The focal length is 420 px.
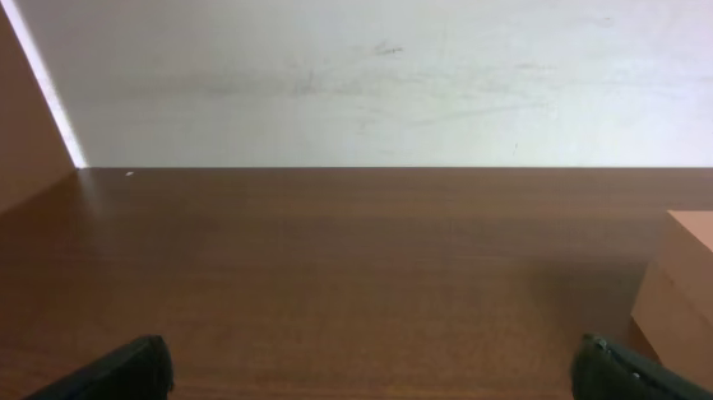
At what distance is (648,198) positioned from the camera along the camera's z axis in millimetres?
500

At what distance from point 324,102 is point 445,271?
0.320 m

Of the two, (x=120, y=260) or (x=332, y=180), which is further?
(x=332, y=180)

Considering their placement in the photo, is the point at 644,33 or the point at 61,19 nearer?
the point at 644,33

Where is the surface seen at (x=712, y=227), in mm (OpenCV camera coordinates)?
(220, 17, 242)

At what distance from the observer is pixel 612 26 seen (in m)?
0.504

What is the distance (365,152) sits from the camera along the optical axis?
631 millimetres

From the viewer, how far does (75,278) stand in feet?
1.433

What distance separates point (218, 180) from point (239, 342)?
1.132 ft

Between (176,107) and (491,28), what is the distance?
0.464 m

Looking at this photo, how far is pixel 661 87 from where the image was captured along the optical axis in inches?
20.78

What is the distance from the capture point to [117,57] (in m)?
0.610

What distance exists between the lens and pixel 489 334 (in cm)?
32.7

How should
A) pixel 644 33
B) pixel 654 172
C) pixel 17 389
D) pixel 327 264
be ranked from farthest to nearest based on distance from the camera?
pixel 654 172 > pixel 644 33 > pixel 327 264 > pixel 17 389

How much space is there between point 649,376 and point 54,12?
0.757 m

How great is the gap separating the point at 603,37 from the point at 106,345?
25.10 inches

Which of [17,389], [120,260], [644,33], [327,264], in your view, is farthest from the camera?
[644,33]

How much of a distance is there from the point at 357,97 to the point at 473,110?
165 millimetres

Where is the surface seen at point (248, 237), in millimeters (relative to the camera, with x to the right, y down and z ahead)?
(-124, 44, 483)

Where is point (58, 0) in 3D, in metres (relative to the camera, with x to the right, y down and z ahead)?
(-0.403, -0.270, 0.582)

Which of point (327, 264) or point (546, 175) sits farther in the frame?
point (546, 175)

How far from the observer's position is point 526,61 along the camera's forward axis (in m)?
0.538

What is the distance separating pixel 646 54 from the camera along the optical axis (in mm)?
512
